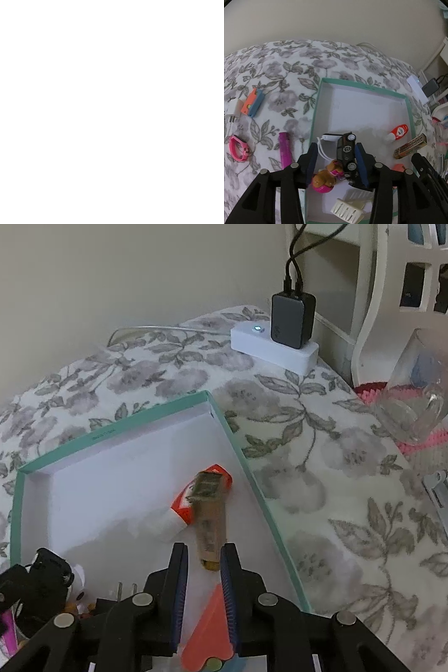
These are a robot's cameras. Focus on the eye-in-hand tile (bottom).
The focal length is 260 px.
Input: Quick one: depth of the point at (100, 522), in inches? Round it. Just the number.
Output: 8
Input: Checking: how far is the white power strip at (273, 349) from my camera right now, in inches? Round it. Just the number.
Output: 12
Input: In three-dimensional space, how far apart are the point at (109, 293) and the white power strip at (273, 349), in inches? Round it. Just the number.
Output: 12
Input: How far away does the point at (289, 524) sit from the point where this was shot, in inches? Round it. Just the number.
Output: 8
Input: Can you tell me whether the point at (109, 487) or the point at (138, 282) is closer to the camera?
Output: point at (109, 487)
